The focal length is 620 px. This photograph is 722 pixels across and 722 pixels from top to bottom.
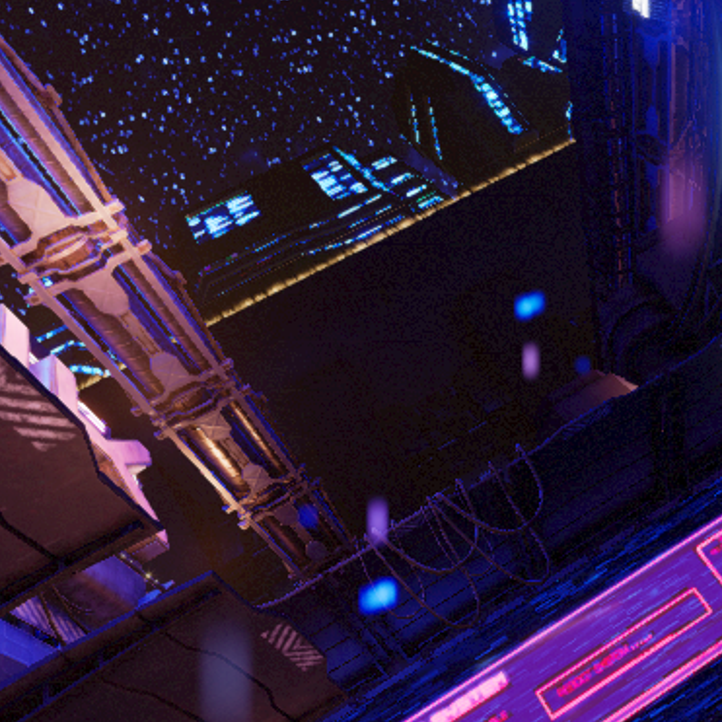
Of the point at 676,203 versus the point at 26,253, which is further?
the point at 676,203

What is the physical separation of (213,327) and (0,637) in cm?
7494

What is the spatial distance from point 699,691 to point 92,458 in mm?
13846

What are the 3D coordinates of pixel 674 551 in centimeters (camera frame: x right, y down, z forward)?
(791, 482, 1419)

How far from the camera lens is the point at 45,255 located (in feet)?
51.6

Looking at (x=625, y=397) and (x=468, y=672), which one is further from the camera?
(x=468, y=672)

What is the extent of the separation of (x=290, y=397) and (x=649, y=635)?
6690 centimetres

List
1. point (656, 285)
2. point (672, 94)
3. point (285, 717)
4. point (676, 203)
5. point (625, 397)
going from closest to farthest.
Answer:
1. point (285, 717)
2. point (625, 397)
3. point (656, 285)
4. point (672, 94)
5. point (676, 203)

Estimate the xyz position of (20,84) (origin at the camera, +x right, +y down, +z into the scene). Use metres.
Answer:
(-6.54, -5.33, 14.48)

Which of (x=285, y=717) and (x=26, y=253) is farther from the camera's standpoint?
(x=26, y=253)

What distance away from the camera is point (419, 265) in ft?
261

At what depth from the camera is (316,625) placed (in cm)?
1327

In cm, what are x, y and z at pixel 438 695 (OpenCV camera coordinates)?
(186, 796, 1385)

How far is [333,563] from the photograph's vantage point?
26068 millimetres

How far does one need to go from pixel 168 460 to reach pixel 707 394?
72.5 m

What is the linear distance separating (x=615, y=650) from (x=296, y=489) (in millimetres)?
12668

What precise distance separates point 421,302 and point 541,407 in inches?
1183

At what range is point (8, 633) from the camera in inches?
419

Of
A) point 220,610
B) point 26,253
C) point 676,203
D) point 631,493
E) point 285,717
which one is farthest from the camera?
point 676,203

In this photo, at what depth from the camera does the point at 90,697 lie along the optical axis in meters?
7.28

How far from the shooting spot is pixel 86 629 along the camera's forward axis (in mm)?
11384

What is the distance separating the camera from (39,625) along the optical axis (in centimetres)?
1096

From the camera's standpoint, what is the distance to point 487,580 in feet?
48.3
